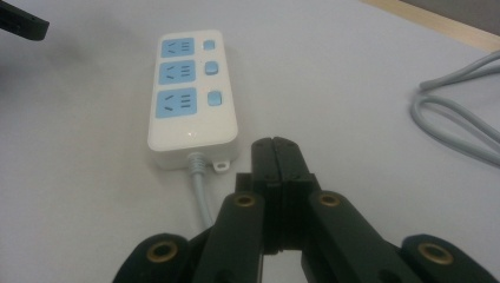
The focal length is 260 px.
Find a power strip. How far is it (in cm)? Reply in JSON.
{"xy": [193, 125], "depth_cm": 20.6}
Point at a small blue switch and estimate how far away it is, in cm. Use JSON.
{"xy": [210, 65], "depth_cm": 24.9}
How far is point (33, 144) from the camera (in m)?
0.23
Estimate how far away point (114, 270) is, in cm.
16.9
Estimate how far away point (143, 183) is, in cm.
20.8
